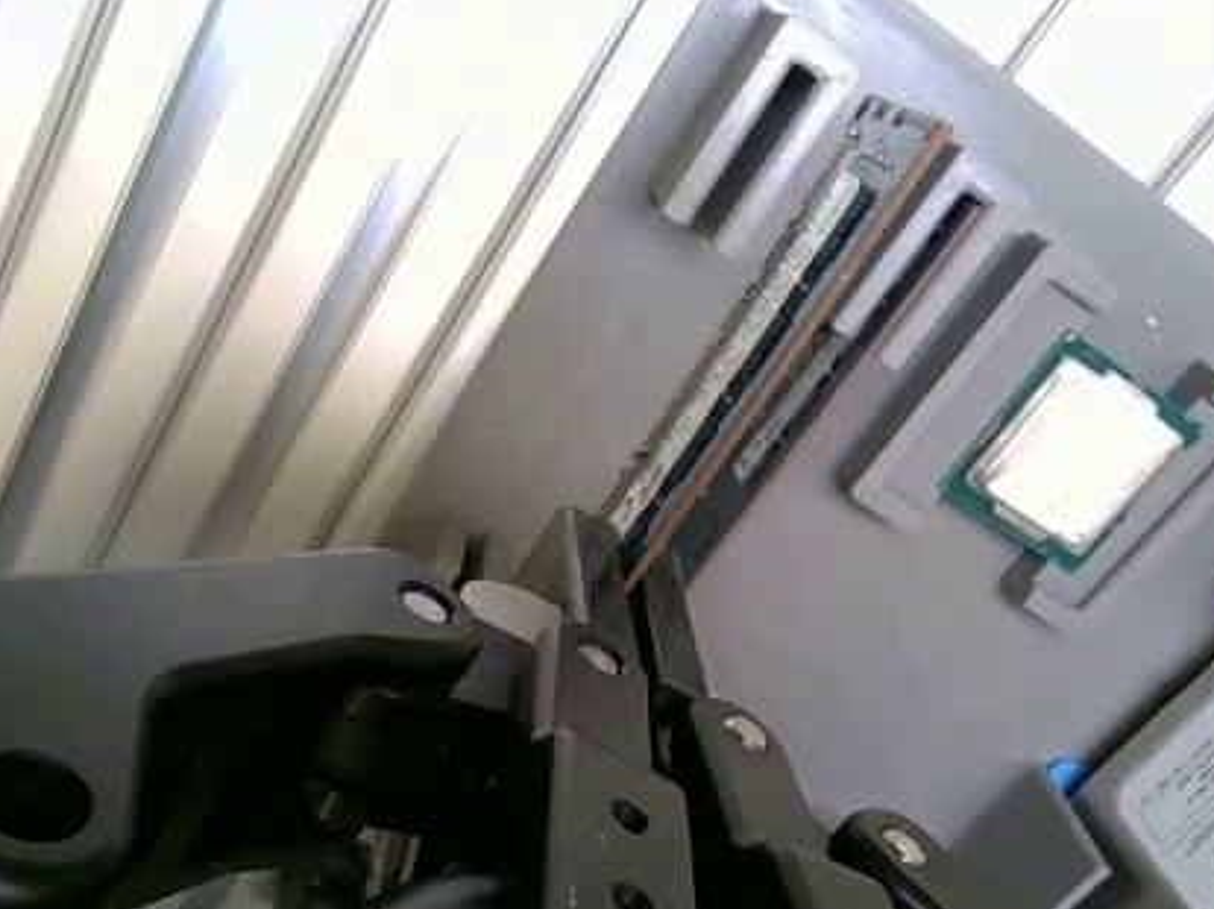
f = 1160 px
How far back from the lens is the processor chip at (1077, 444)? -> Around 22.3 centimetres.
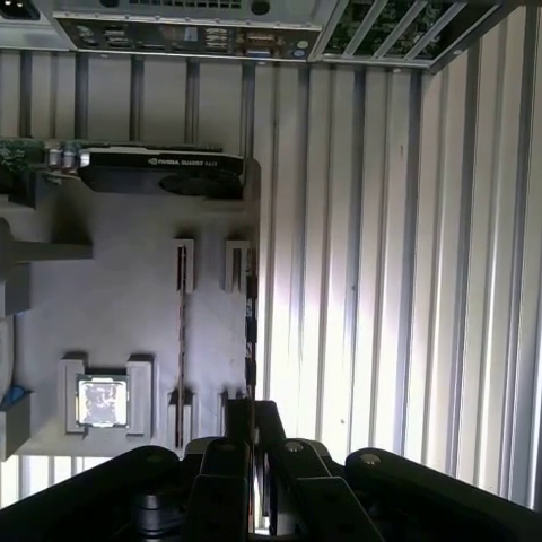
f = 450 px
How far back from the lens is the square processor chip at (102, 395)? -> Around 30.5 centimetres.
